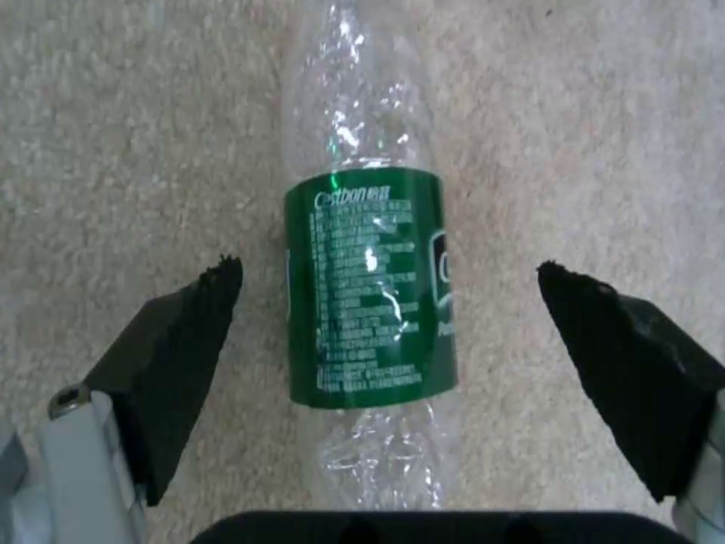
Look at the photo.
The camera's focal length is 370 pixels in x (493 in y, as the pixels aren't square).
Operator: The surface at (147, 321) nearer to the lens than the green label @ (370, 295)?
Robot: yep
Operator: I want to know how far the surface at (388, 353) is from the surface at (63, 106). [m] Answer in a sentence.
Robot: The straight-line distance between the surface at (388, 353) and the surface at (63, 106) is 0.128 metres.
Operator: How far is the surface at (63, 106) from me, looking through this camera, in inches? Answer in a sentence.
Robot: The surface at (63, 106) is at a depth of 5.0 inches.
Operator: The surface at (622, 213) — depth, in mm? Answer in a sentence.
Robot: The surface at (622, 213) is at a depth of 295 millimetres.
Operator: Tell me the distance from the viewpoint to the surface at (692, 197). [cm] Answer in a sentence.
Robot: Measured from the camera, the surface at (692, 197) is 35.4 centimetres away.
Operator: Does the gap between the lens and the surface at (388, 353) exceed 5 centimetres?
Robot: yep
